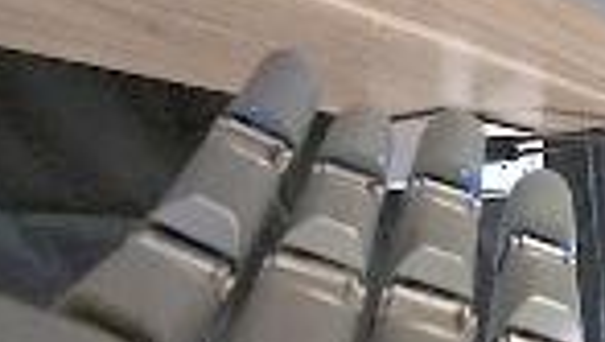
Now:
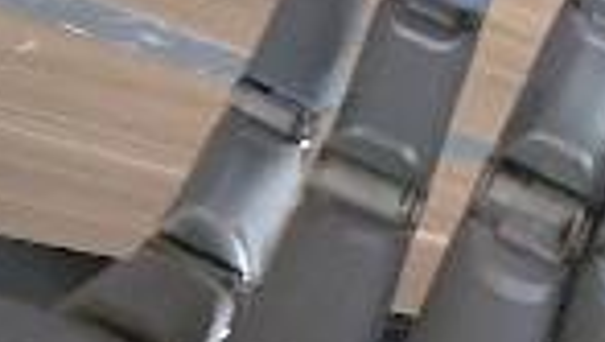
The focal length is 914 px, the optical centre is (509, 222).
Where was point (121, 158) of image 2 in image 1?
out of view
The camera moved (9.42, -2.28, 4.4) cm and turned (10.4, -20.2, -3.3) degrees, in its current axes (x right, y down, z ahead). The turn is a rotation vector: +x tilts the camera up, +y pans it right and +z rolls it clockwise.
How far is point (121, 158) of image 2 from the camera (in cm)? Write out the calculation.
Same point in image 1: out of view, so can't triangulate
Depth by eye: about 29.4 cm
